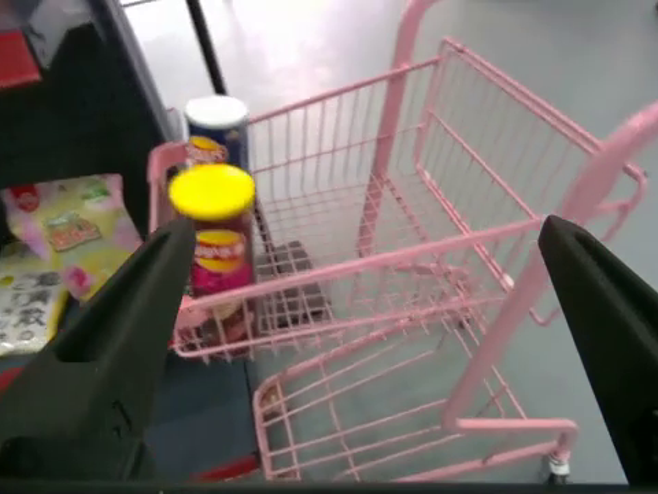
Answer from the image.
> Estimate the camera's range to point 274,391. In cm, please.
Close to 102.9 centimetres.
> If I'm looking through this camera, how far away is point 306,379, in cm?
The camera is 111.1 centimetres from point 306,379.
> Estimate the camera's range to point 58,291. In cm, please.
Point 58,291 sits about 71.0 centimetres away.
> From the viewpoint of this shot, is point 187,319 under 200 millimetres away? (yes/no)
no
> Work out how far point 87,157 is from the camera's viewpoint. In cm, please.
Maybe 77.1 centimetres.
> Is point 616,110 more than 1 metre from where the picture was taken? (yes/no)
yes
